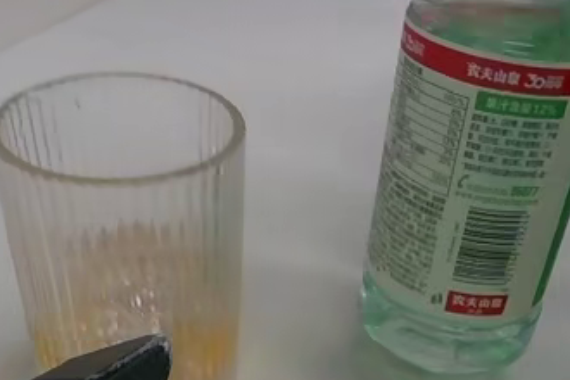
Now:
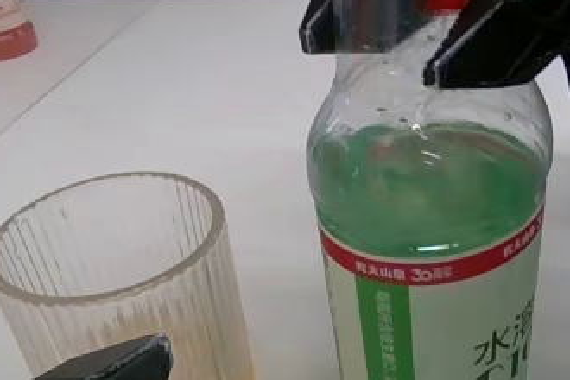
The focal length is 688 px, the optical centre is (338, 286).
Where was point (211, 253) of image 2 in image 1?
[224, 166]
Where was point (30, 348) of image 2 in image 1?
[16, 222]
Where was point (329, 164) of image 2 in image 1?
moved
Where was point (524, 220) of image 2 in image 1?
moved
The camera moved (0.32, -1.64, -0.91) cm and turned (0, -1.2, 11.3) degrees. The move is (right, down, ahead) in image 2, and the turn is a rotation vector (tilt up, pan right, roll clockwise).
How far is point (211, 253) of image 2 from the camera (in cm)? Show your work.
Same point in image 1: (224, 166)
Lens distortion: small
Corrected for the turn = (224, 166) rotated by (0, 1.2, -11.3) degrees = (217, 190)
Disparity in y = 190 − 253 = -63 px
Pixels from centre = 190 − 286 = -96 px
Depth = (focal length × move down − pixels from centre × move ahead) ÷ disparity = (688 × (-1.64) − (-96) × (-0.91)) ÷ (-63) = (-1128.32 − 87.36) ÷ (-63) = -1215.68 ÷ (-63) = 19.3 cm
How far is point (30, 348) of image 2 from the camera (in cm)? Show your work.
Same point in image 1: (16, 222)
Lens distortion: small
Corrected for the turn = (16, 222) rotated by (0, 1.2, -11.3) degrees = (27, 285)
Disparity in y = 285 − 348 = -63 px
Pixels from centre = 285 − 286 = -1 px
Depth = (focal length × move down − pixels from centre × move ahead) ÷ disparity = (688 × (-1.64) − (-1) × (-0.91)) ÷ (-63) = (-1128.32 − 0.91) ÷ (-63) = -1129.23 ÷ (-63) = 17.9 cm
